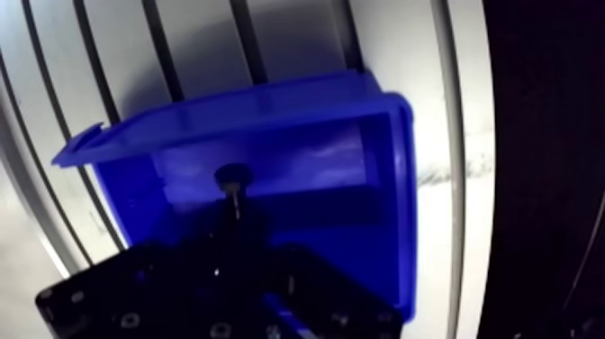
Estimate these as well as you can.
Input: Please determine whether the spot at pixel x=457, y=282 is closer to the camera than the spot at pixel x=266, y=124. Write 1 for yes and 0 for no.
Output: 0
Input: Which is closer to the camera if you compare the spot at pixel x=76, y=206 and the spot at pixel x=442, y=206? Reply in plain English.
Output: The nearer one is the spot at pixel x=442, y=206.
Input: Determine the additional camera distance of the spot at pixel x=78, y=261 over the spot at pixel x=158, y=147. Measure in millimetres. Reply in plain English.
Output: 147 mm behind.
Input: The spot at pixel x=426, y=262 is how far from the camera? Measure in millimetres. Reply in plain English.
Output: 219 mm or so.
